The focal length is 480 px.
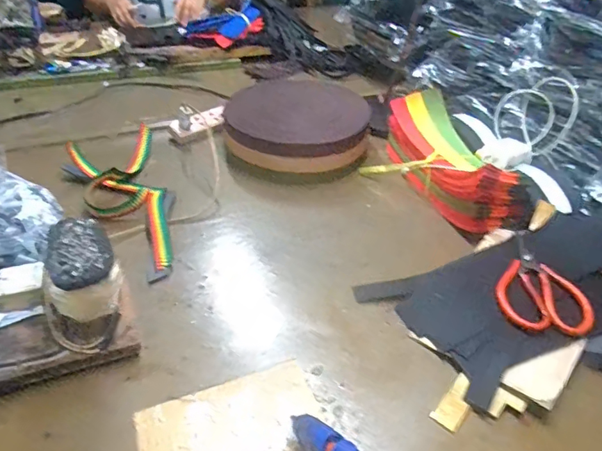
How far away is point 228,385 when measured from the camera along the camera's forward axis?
1.632ft

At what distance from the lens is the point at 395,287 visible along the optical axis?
606mm

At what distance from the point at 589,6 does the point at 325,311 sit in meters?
0.55

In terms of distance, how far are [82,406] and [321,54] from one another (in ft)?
3.13

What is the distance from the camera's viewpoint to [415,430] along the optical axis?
46.6 centimetres

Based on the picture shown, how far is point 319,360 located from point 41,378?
28.8cm

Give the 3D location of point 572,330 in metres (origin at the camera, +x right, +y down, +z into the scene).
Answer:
(0.292, 0.112, 0.513)

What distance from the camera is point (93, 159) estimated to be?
86.0cm

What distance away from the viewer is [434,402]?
48.8 cm

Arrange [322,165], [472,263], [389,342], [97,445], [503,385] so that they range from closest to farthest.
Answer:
[97,445]
[503,385]
[389,342]
[472,263]
[322,165]

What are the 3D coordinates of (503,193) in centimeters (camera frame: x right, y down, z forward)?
(27.3, -4.4, 64.3)

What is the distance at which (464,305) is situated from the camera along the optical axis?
563mm

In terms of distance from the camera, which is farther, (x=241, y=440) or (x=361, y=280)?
(x=361, y=280)

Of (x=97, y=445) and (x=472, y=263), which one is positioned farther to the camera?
(x=472, y=263)

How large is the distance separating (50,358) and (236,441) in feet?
0.69

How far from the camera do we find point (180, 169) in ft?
2.75

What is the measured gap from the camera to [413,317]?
0.57m

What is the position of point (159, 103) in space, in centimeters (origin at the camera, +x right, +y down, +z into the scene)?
(-32.5, -27.9, 109.3)

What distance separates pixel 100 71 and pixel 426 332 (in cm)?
94.5

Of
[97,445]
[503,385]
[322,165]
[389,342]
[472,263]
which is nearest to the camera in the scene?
[97,445]

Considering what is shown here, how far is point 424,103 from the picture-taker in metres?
0.81

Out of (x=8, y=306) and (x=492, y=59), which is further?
(x=492, y=59)

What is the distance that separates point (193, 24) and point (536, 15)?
80.5cm
